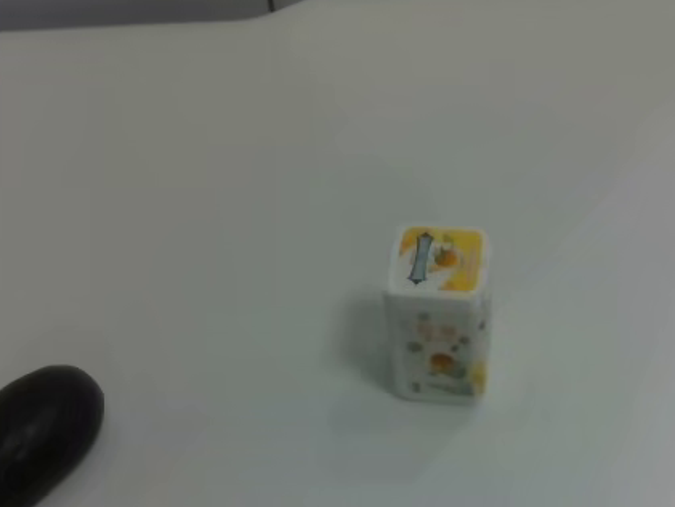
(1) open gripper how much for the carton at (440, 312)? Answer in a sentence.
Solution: In reality, the carton at (440, 312) is 4.1 cm wide.
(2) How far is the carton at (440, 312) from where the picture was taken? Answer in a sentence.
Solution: The carton at (440, 312) sits 38.3 cm from the camera.
